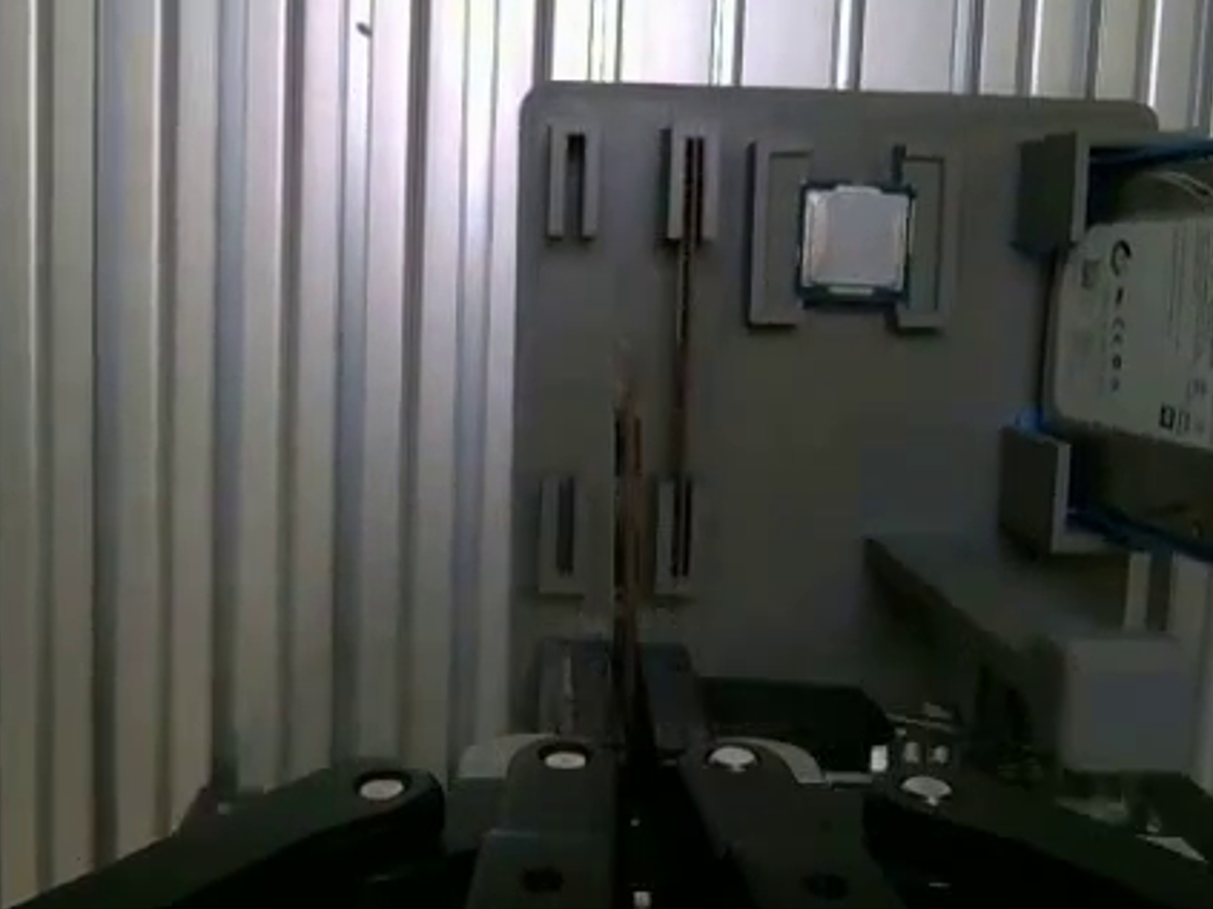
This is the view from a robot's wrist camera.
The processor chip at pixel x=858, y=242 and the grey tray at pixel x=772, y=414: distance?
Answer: 6.0 centimetres
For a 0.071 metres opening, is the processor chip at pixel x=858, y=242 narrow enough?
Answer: Yes
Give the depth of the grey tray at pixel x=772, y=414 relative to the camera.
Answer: 36.4 centimetres
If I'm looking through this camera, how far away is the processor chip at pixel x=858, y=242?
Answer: 35.0 centimetres
